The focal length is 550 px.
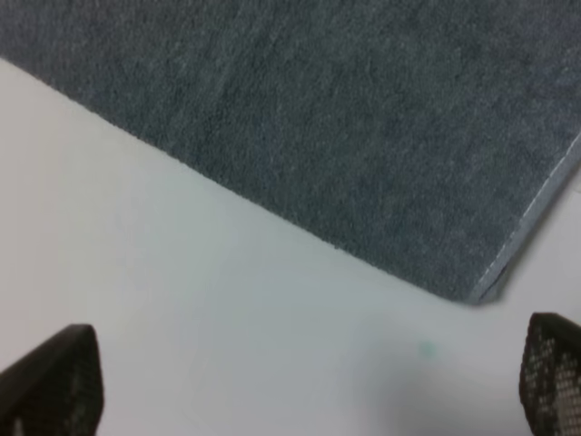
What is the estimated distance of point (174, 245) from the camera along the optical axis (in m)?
0.28

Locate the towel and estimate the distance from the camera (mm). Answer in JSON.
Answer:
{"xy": [318, 119], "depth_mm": 256}

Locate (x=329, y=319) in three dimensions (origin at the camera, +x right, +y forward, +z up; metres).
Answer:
(0.019, 0.282, -0.051)

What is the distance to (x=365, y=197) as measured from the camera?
0.854 ft

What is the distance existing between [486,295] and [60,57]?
23.5 centimetres

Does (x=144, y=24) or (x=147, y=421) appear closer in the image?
(x=144, y=24)

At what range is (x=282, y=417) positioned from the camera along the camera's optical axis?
0.975ft

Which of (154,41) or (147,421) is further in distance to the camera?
(147,421)

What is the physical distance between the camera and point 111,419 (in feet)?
1.02

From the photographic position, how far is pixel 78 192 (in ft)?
0.94

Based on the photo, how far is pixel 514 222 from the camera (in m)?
0.26

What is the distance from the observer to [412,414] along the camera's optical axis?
28.6 cm

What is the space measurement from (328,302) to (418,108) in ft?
0.34

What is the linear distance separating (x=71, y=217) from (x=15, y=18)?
0.326ft

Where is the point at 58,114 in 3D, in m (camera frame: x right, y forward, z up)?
(-0.117, 0.279, 0.052)

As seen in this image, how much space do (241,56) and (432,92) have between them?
8.8 centimetres

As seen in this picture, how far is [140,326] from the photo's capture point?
298mm
